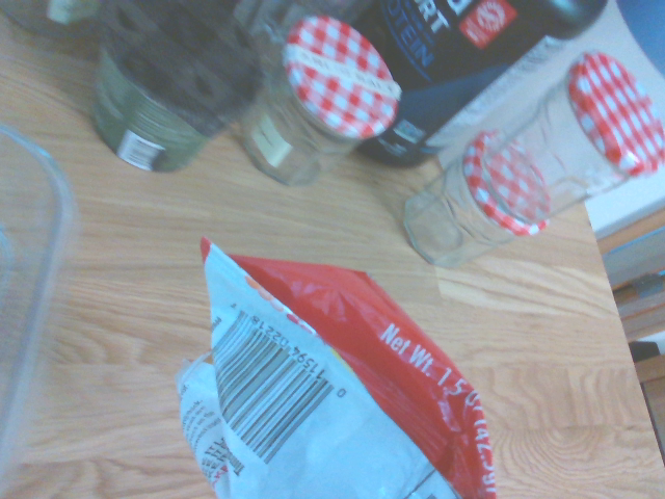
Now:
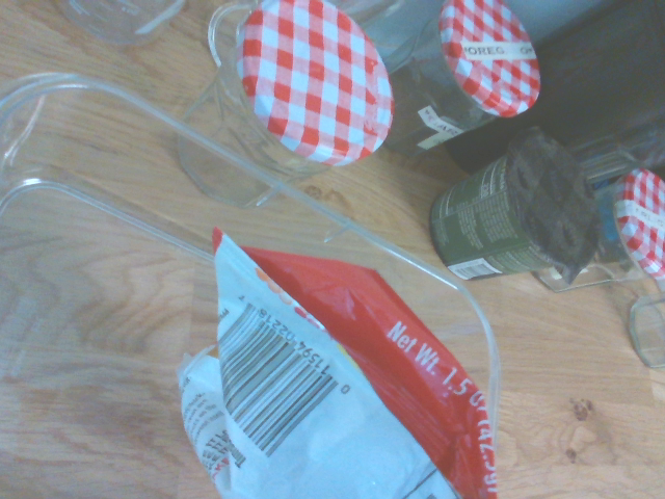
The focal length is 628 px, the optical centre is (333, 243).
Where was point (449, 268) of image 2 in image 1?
[114, 155]
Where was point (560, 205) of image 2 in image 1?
[194, 52]
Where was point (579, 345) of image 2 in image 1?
[323, 239]
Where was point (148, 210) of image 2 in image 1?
out of view
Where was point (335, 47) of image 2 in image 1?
out of view
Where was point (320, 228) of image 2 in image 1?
out of view
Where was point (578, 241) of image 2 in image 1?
[219, 90]
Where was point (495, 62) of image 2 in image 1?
out of view
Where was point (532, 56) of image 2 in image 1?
out of view
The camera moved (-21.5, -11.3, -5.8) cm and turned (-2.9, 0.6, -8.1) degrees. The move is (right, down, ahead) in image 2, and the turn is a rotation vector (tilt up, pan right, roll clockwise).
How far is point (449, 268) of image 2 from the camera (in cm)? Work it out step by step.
In image 1: (114, 155)
Lens distortion: small
Corrected for the turn = (114, 155) rotated by (2.9, -0.6, 8.1) degrees = (122, 91)
Parallax in x = 122 - 449 = -327 px
Pixels from centre = 122 - 333 = -211 px
Depth = (focal length * move right - pixels from centre * move ahead) / parallax = (628 * (-21.5) - (-211) * (-5.8)) / (-327) = (-13502 - 1223.8) / (-327) = -14725.8 / (-327) = 45.0 cm
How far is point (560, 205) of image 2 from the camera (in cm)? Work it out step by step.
In image 1: (194, 52)
Lens distortion: small
Corrected for the turn = (194, 52) rotated by (2.9, -0.6, 8.1) degrees = (216, -2)
Parallax in x = 216 - 560 = -344 px
Pixels from centre = 216 - 333 = -117 px
Depth = (focal length * move right - pixels from centre * move ahead) / parallax = (628 * (-21.5) - (-117) * (-5.8)) / (-344) = (-13502 - 678.6) / (-344) = -14180.6 / (-344) = 41.2 cm
